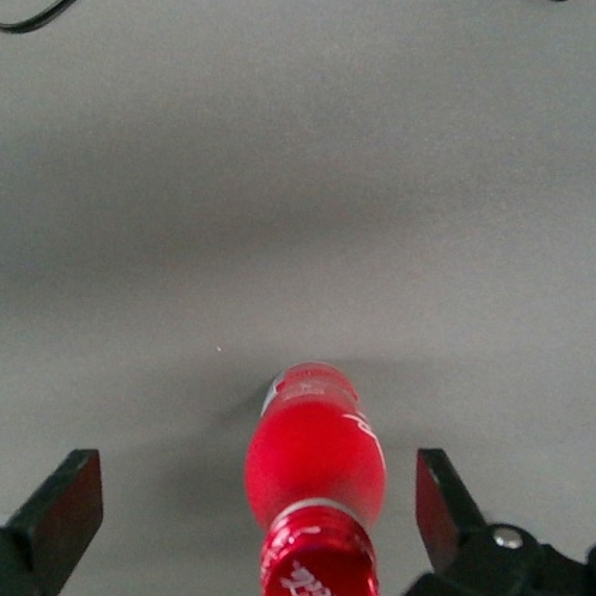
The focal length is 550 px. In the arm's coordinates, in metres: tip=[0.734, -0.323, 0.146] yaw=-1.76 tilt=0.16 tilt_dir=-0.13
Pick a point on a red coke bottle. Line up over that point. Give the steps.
Red coke bottle: pixel (316, 458)
Going straight down, the gripper lands at: (262, 422)
Offset right in the picture ≈ 0.018 m
Offset up in the picture ≈ -0.006 m
Picture right, in the arm's axes = (cos(yaw), sin(yaw)) = (cos(-1.76), sin(-1.76)) = (-0.188, -0.982)
Picture up, in the arm's axes = (-sin(yaw), cos(yaw)) = (0.982, -0.188)
Move = offset right × picture right + offset up × picture up = 0.018 × (-0.188, -0.982) + (-0.006) × (0.982, -0.188) = (-0.009, -0.017) m
New position = tip + move = (0.734, -0.323) + (-0.009, -0.017) = (0.725, -0.340) m
Length of the move = √((-0.009)² + (-0.017)²) = 0.019 m
Lined up to begin with (within 0.02 m)? 0.019 < 0.02, so yes
